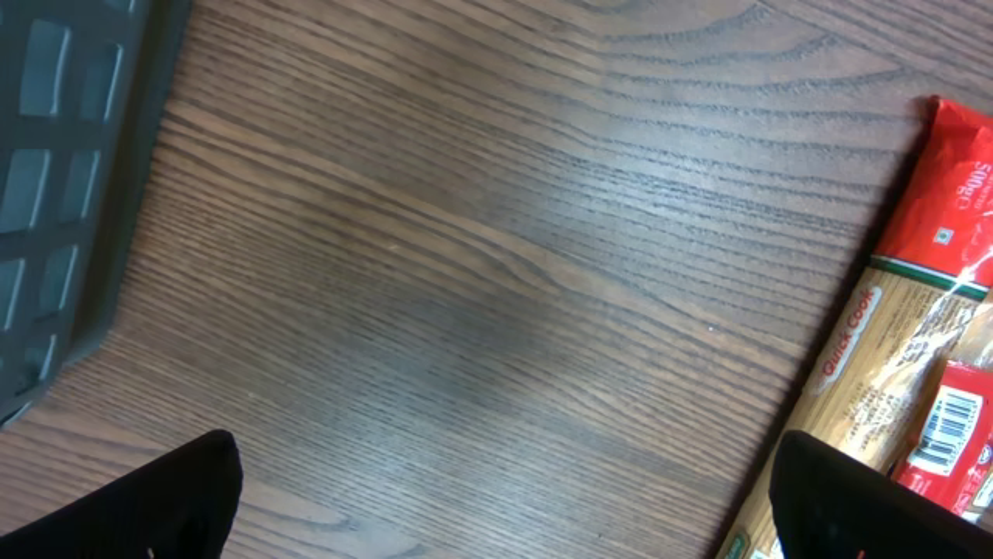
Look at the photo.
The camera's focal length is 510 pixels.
Question: Between the package located at x=925, y=281 and the image centre, which has the smaller pixel x-coordinate, the centre or the object?
(A) the centre
(B) the object
Answer: A

Question: Scanning the photo from top to bottom, which of the red packet located at x=942, y=471 or the package located at x=925, y=281 would you reach last?
(A) the red packet
(B) the package
Answer: A

Question: Would it be wrong to say the gripper is to the left of the red packet located at x=942, y=471 in the wrist camera image?
(A) no
(B) yes
Answer: A

